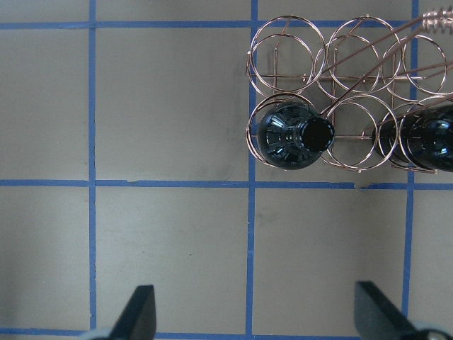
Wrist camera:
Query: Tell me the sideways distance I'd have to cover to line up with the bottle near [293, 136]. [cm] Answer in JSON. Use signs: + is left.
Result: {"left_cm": -4.0}
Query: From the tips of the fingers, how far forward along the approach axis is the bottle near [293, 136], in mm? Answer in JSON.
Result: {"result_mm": 108}
